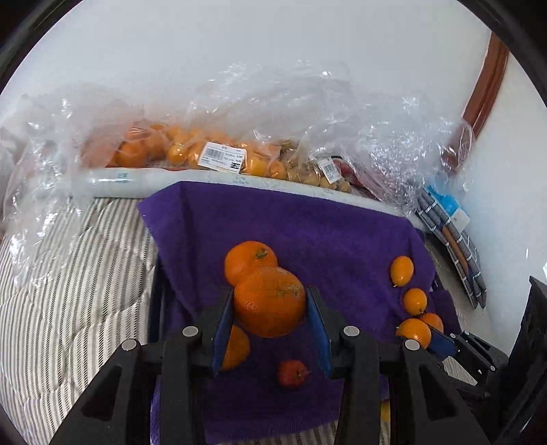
Guess how far the point at <286, 233> is from the lens. (Unit: cm)
=> 22.2 cm.
Guess how far the point at <287, 385> is from the lens. (Unit: cm)
=> 11.6 cm.
Guess how far the point at <305, 412> is from the lens. (Unit: cm)
=> 11.4 cm.
Guess how far the point at <201, 295> is from the lens. (Unit: cm)
=> 15.5 cm.
Guess how far the point at <441, 156> is from the lens. (Unit: cm)
=> 22.5 cm.
